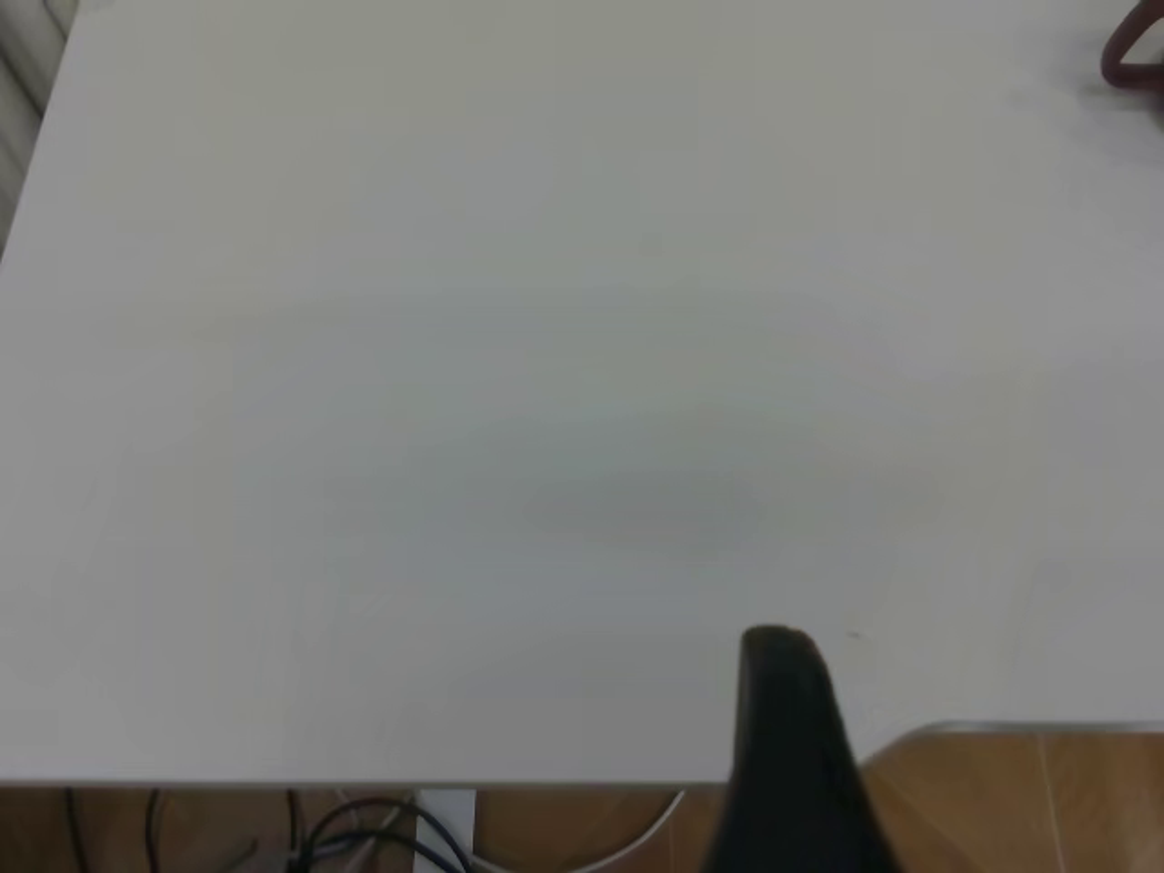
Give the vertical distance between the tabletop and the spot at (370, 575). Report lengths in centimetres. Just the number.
0.0
